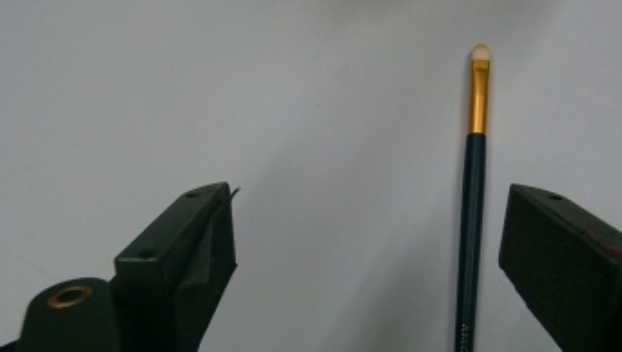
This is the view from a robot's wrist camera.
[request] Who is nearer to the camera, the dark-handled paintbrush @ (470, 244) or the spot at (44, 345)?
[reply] spot at (44, 345)
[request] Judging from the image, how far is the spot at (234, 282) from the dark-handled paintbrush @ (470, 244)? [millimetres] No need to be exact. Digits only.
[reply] 93
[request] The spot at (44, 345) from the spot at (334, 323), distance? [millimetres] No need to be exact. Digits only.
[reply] 106
